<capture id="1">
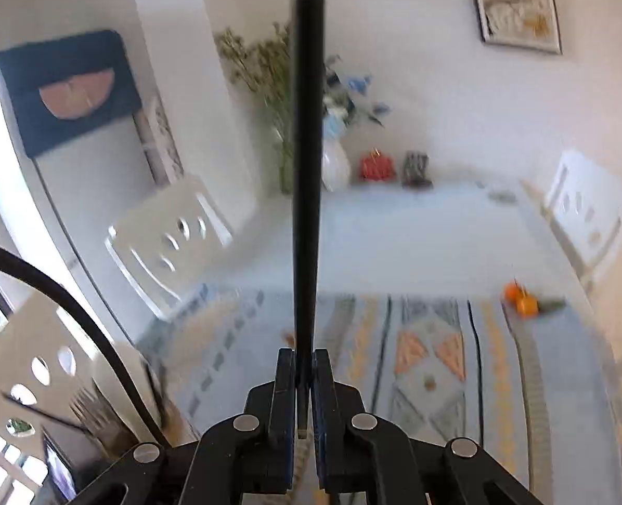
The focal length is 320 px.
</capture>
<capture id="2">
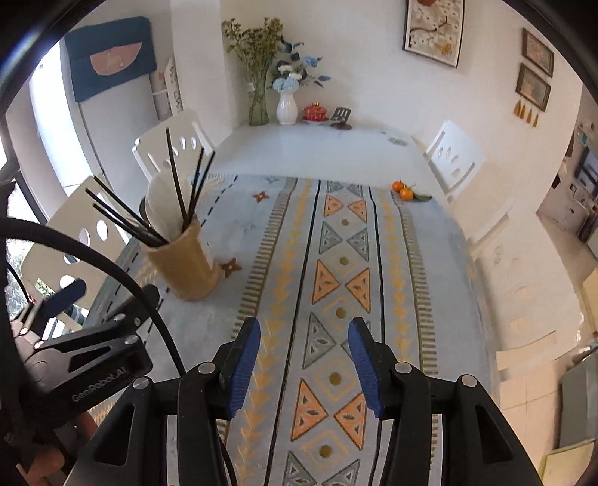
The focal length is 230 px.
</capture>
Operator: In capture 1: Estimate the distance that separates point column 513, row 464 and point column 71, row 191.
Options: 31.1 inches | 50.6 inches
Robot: 50.6 inches
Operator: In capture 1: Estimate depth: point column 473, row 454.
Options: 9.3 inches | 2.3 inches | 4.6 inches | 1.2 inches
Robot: 2.3 inches
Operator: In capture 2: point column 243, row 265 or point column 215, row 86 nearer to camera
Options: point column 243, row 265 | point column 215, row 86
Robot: point column 243, row 265
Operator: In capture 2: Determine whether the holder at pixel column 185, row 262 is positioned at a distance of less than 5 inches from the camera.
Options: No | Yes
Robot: No
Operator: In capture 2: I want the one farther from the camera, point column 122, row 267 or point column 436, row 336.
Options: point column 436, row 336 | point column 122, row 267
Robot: point column 122, row 267
